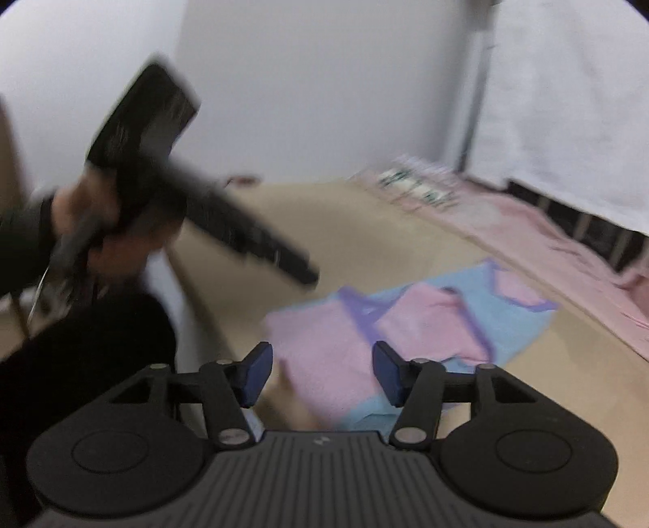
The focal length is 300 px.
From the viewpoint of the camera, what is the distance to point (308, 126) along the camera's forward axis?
585 millimetres

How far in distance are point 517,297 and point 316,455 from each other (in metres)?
0.437

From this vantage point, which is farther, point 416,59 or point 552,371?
point 416,59

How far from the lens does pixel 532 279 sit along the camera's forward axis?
45.3 cm

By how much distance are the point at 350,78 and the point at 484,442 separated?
71.0 centimetres

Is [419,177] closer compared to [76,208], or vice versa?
[76,208]

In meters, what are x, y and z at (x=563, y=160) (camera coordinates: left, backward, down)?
(-0.610, -0.556, -0.298)

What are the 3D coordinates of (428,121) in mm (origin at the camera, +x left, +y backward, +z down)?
(-326, -828, -488)

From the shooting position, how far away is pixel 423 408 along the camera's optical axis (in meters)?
0.067

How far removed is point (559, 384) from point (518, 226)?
0.489 m

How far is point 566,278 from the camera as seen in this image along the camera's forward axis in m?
0.480

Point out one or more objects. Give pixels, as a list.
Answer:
- garment (426, 325)

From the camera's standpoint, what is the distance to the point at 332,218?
486 mm

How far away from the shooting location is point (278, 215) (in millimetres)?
456

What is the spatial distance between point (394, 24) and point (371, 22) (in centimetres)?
8.7

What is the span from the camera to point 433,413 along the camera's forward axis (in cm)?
6.5

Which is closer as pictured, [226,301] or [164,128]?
[164,128]

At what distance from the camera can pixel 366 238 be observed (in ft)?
1.466
